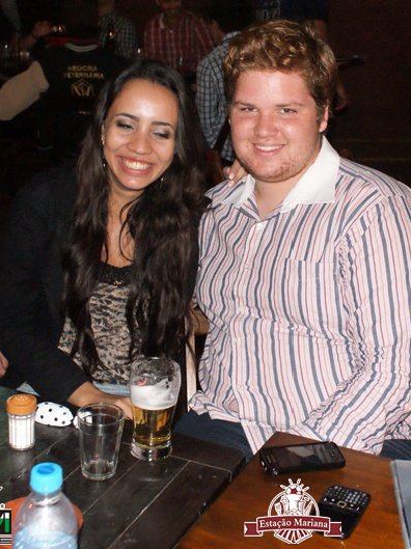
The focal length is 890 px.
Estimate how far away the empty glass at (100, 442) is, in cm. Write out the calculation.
Endpoints: (103, 404), (89, 479)
True size ≈ 10.7 cm
Size in pixels = √((103 - 89)² + (479 - 404)²) = 76 px
Distance from the camera = focal length × true size / size in pixels = 890 × 10.7 / 76 = 125.3 cm
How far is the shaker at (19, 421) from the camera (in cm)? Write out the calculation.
Endpoints: (21, 393), (21, 451)
True size ≈ 8.4 cm
Size in pixels = 451 - 393 = 58 px
Distance from the camera = focal length × true size / size in pixels = 890 × 8.4 / 58 = 128.9 cm
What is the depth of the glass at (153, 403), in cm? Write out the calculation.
Endpoints: (155, 356), (155, 460)
True size ≈ 15.2 cm
Size in pixels = 460 - 356 = 104 px
Distance from the camera = focal length × true size / size in pixels = 890 × 15.2 / 104 = 130.1 cm
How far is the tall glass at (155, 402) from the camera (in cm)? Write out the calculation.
Endpoints: (154, 356), (154, 461)
True size ≈ 15.2 cm
Size in pixels = 461 - 356 = 105 px
Distance from the camera = focal length × true size / size in pixels = 890 × 15.2 / 105 = 128.8 cm
